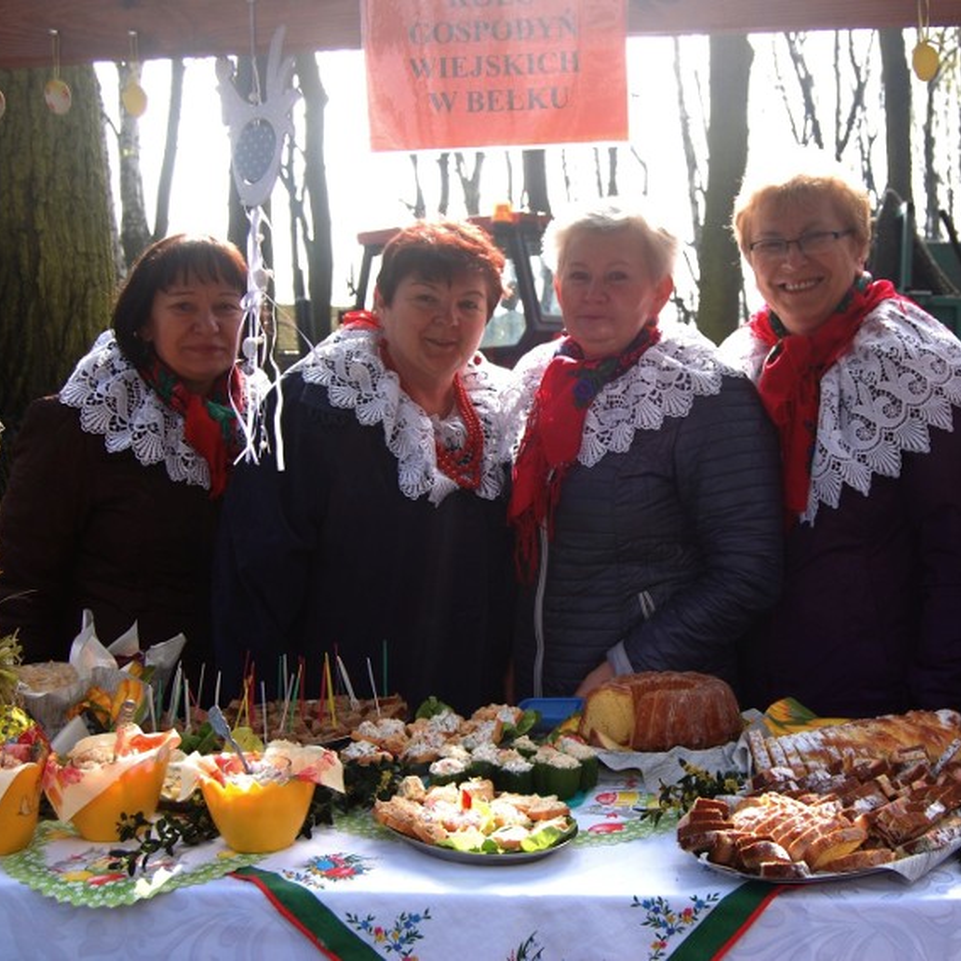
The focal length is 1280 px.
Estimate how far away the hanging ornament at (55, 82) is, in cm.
237.9
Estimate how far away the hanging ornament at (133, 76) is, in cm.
238.3
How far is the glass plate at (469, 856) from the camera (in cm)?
184.0
